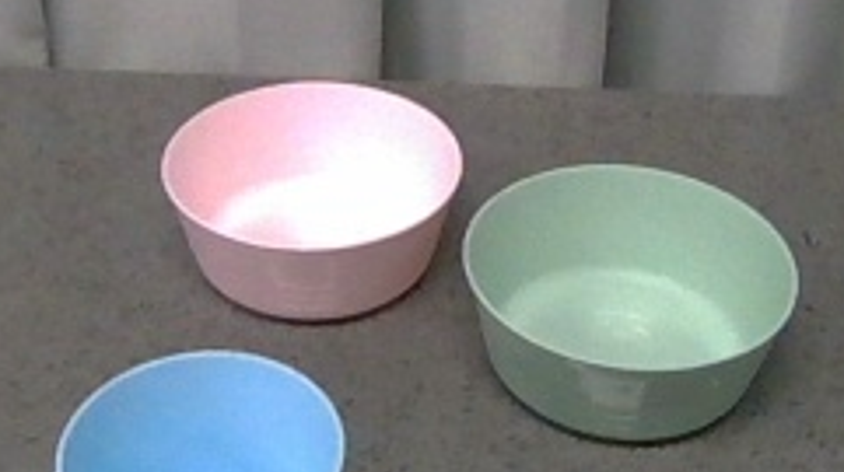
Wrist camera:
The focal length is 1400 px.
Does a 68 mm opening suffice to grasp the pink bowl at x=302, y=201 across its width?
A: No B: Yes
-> A: No
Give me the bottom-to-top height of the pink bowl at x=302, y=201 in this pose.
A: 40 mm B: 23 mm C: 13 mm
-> A: 40 mm
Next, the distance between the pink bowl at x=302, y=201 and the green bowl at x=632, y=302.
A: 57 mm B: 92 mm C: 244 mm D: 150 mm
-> D: 150 mm
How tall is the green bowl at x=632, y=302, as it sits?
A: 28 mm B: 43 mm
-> B: 43 mm
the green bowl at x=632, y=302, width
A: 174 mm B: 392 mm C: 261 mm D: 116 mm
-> D: 116 mm
